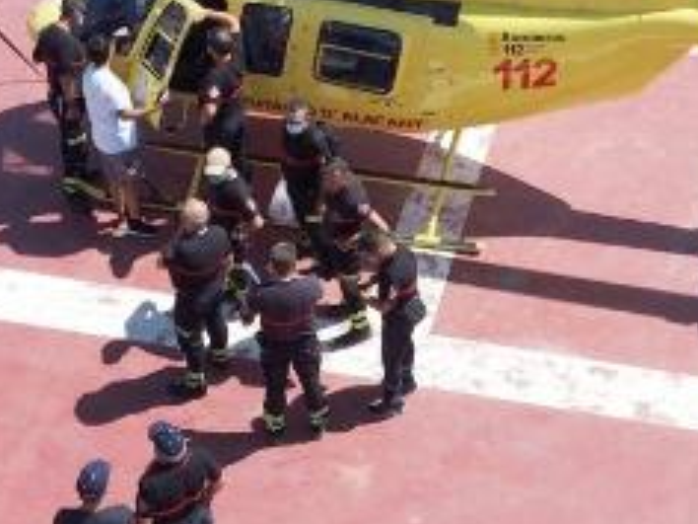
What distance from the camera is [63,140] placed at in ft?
47.8

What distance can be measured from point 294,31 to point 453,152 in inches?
73.7

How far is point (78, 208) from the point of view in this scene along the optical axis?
14.8 metres

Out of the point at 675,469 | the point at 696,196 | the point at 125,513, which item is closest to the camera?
the point at 125,513

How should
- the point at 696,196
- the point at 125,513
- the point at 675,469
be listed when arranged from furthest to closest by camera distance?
the point at 696,196, the point at 675,469, the point at 125,513

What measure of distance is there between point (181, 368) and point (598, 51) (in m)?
4.24

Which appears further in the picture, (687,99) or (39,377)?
(687,99)

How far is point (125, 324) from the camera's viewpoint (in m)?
13.8

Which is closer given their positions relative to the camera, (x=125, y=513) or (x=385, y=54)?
(x=125, y=513)

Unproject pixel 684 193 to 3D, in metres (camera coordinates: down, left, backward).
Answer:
(-0.60, -2.97, -15.00)

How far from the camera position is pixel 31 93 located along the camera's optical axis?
1630 cm

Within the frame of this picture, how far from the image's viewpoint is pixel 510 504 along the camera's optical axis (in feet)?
40.3

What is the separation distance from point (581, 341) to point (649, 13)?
2.73m

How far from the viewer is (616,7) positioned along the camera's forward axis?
13.8 m

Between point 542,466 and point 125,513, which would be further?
point 542,466

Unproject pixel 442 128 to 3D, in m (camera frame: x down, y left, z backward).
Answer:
(-1.13, -0.79, -14.34)

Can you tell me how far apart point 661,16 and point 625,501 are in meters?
4.02

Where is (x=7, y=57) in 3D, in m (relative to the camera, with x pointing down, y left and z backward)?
(-2.03, 3.40, -16.76)

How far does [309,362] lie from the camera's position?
12240 millimetres

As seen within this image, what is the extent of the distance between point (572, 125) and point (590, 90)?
1.74 m

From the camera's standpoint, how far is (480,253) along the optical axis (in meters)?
14.3

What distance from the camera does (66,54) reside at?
1413cm

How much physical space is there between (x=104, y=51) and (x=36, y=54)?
0.77 metres
